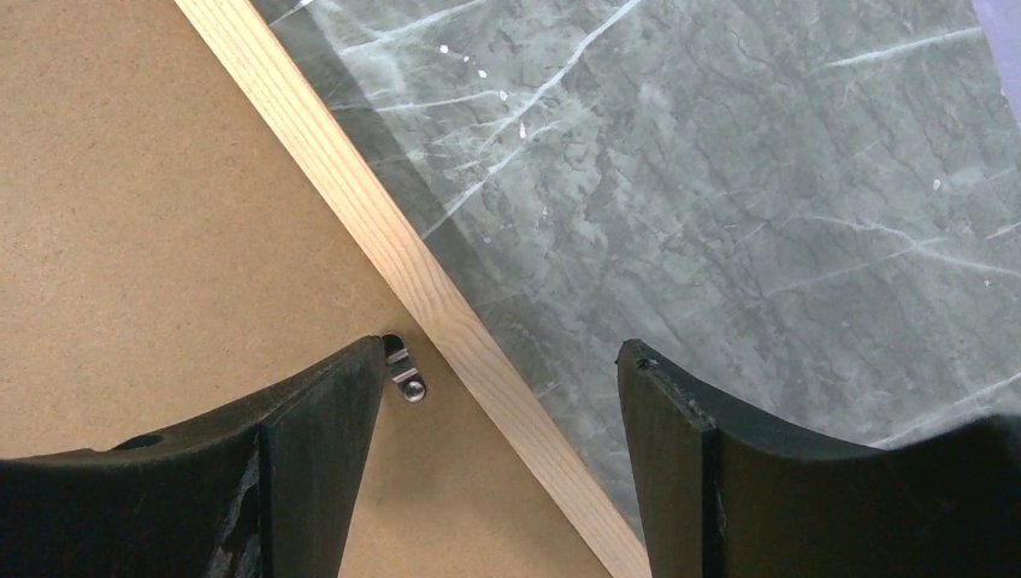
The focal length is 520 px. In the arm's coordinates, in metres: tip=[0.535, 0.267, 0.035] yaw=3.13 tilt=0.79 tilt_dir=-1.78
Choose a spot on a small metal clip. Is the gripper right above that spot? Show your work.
Small metal clip: pixel (406, 376)
Spot straight below the gripper: (497, 348)
Gap right in the image ≈ -0.027 m
Gap up in the image ≈ -0.011 m
Image right, in the arm's axes = (cos(yaw), sin(yaw)) = (cos(3.13), sin(3.13)) = (-1.000, 0.012)
Image up, in the arm's axes = (-sin(yaw), cos(yaw)) = (-0.012, -1.000)
Move = gap right · image right + gap up · image up = -0.027 · (-1.000, 0.012) + (-0.011) · (-0.012, -1.000) = (0.027, 0.011) m
Target = tip + move = (0.535, 0.267) + (0.027, 0.011) = (0.562, 0.278) m
Distance to move = √(0.027² + 0.011²) = 0.029 m
Lined up (within 0.02 m)? 0.029 ≥ 0.02, so no
